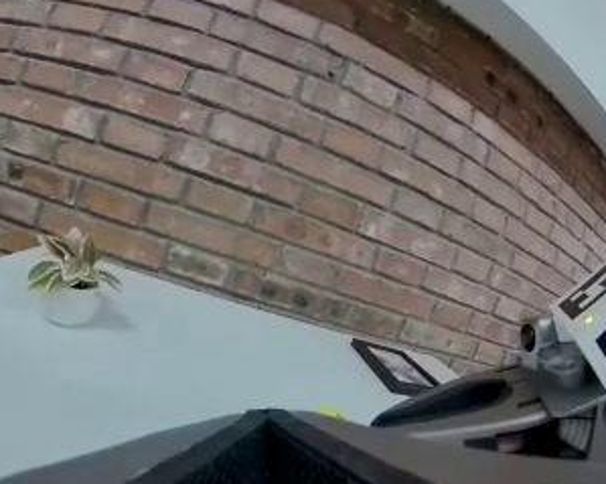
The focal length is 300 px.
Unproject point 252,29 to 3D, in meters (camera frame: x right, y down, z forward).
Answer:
(-0.078, -0.372, 0.466)

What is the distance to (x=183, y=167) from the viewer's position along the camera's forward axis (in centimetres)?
46.8

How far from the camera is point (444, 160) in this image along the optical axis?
59.3cm

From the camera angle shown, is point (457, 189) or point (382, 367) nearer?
point (382, 367)

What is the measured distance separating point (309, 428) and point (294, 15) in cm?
61.0

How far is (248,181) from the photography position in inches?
19.64

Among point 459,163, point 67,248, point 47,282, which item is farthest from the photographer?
point 459,163

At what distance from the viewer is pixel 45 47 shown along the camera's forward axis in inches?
14.66

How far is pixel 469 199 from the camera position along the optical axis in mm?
621

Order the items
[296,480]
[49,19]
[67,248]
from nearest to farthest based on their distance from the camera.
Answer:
[296,480] < [67,248] < [49,19]

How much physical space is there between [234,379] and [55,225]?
1.356 ft

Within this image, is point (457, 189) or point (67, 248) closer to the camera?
point (67, 248)

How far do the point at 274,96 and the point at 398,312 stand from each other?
1.555 ft

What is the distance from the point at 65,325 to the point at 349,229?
0.46 m

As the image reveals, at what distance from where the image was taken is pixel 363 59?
1.718ft

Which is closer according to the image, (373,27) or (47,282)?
(47,282)

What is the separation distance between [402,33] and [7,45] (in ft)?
2.46

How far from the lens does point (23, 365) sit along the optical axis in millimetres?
161

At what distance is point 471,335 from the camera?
0.67 meters

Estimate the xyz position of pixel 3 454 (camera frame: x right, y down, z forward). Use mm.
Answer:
(-156, 115, 95)

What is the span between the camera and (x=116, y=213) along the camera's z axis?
1.467 feet

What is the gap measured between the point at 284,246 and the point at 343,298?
0.503 feet

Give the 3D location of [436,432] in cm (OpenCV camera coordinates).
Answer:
(7.1, 9.6, 13.8)
